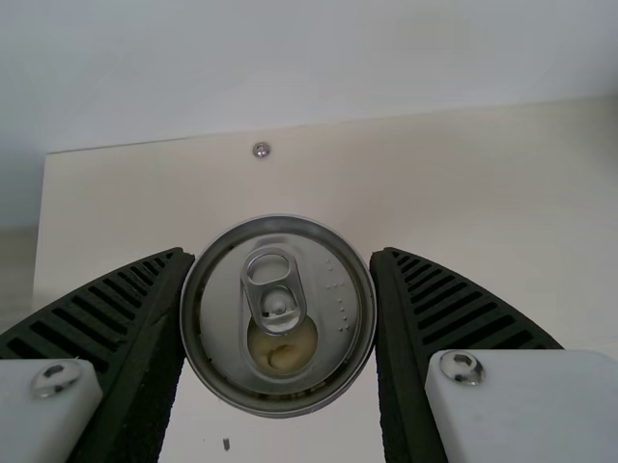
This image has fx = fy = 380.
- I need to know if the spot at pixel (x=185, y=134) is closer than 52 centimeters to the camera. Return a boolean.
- True
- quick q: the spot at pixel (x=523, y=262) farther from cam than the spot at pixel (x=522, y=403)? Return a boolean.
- True
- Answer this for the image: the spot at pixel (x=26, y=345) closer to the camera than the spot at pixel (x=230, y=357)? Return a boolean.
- True
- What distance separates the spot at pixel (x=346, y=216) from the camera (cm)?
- 27.5 centimeters.
